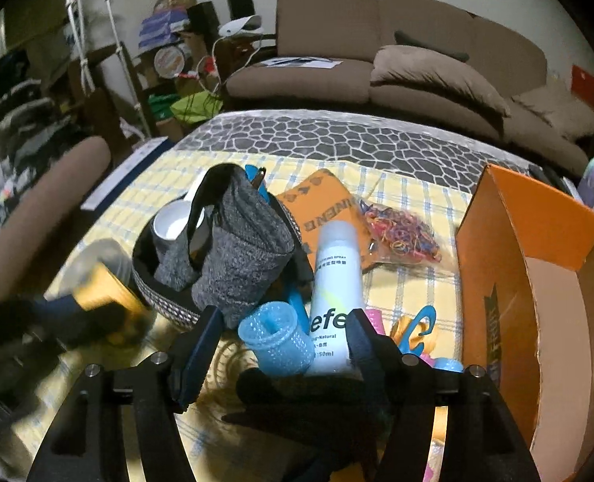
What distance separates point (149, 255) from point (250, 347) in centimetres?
11.8

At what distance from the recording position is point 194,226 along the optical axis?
14.4 centimetres

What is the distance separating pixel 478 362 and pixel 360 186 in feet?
0.720

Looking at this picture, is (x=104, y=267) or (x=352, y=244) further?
(x=352, y=244)

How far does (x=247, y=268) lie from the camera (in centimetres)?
11.1

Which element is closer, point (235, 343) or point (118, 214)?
point (235, 343)

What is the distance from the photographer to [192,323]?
12.9 cm

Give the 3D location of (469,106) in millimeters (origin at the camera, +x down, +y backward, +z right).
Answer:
(-477, -609, 618)

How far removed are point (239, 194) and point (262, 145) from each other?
25.4 cm

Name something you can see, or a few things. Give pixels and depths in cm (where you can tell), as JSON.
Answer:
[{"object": "orange box", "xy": [527, 236]}, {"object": "blue roller", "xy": [275, 340], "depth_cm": 10.4}]

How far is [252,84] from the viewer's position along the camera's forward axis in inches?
32.94

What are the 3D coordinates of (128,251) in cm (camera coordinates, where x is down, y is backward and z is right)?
(1.1, -23.6, -19.6)

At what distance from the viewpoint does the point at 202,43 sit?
45.19 inches

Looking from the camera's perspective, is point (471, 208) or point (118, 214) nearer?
point (471, 208)

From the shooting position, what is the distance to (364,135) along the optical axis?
14.67 inches

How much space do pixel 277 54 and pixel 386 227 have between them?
4.867ft

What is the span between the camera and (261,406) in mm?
106

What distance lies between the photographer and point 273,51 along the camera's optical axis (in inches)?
44.35
